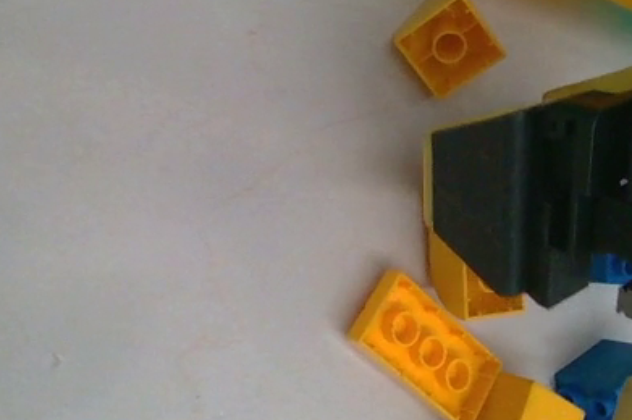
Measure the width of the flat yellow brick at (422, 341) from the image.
1.2 inches.
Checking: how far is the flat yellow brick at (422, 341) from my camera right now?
9.5 inches.
